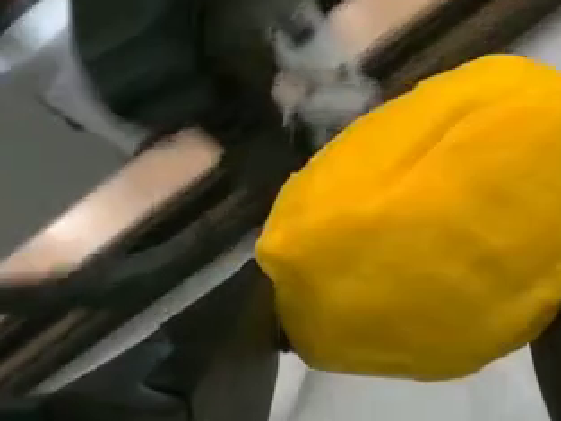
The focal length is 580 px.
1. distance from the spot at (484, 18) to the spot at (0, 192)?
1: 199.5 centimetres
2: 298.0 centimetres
2
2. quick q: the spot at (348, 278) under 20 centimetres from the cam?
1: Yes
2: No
1
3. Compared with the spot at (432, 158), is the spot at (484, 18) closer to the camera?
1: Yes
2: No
2
